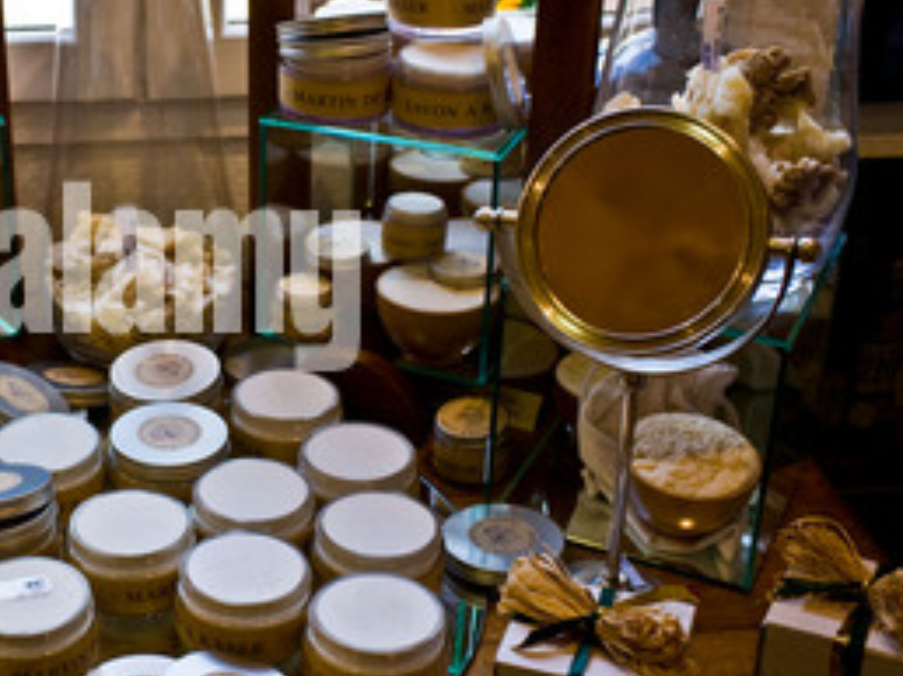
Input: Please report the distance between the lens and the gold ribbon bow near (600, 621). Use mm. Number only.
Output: 1307
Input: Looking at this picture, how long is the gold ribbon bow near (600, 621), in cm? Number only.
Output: 11
